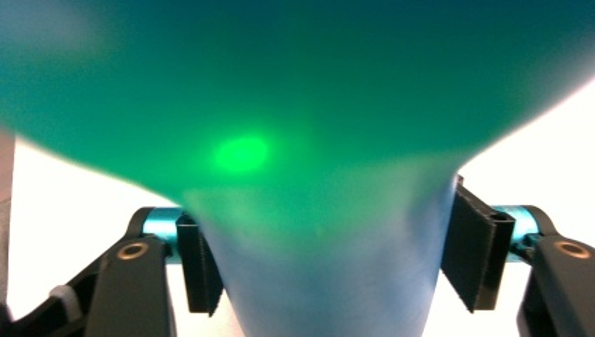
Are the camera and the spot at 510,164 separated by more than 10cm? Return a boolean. true
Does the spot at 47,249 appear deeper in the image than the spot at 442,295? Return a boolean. true
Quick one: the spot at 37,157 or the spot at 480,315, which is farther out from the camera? spot at 37,157
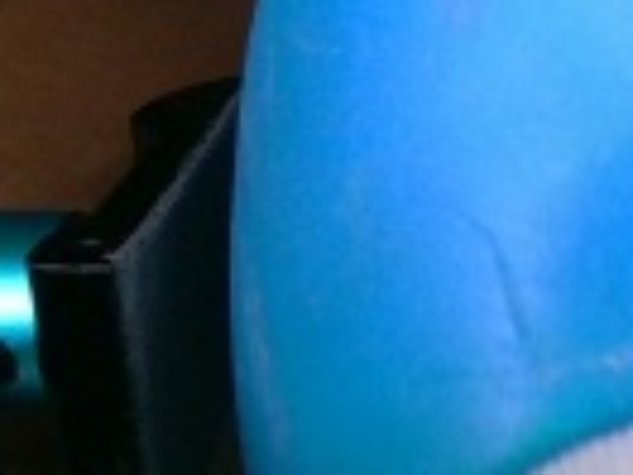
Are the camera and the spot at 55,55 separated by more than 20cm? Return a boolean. false
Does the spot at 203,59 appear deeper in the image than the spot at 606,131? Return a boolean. true
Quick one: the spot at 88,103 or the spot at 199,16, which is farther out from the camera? spot at 199,16
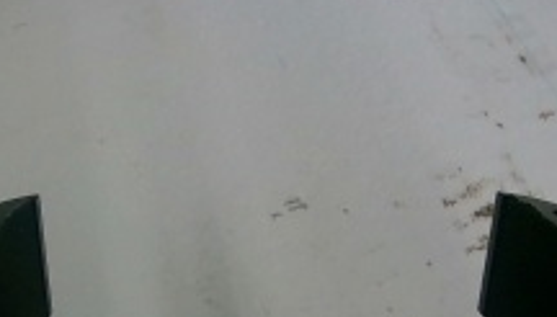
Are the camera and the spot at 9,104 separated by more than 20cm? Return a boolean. true
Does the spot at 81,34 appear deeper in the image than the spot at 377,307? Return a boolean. true
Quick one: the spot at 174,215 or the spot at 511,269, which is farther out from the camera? spot at 174,215
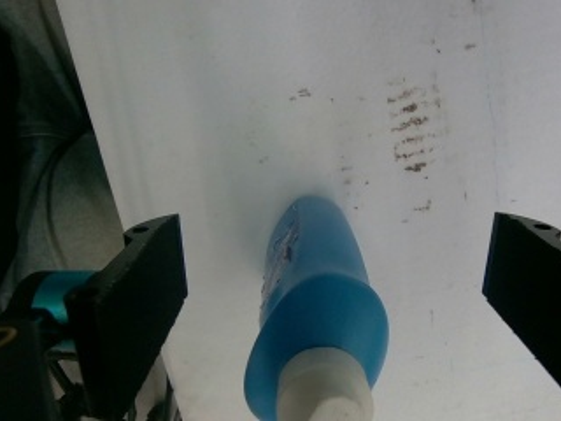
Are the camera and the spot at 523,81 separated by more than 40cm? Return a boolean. false
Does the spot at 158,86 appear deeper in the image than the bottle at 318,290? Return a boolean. true
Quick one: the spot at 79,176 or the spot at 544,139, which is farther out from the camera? spot at 79,176
